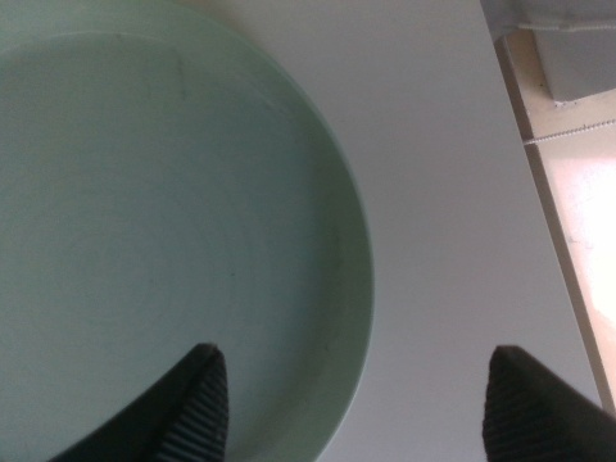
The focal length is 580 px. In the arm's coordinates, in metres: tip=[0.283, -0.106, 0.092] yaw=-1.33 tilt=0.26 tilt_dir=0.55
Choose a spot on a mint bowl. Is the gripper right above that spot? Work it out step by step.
Mint bowl: at (109, 220)
Where the gripper would land: (365, 302)
Offset right in the image ≈ -0.086 m
Offset up in the image ≈ 0.025 m
Image right, in the arm's axes = (cos(yaw), sin(yaw)) = (cos(-1.33), sin(-1.33)) = (0.238, -0.971)
Image up, in the arm's axes = (-sin(yaw), cos(yaw)) = (0.971, 0.238)
Move = offset right × image right + offset up × image up = -0.086 × (0.238, -0.971) + 0.025 × (0.971, 0.238) = (0.004, 0.089) m
New position = tip + move = (0.283, -0.106) + (0.004, 0.089) = (0.287, -0.017) m
Length of the move = √(0.004² + 0.089²) = 0.089 m
Lined up (within 0.02 m)? 0.089 ≥ 0.02, so no
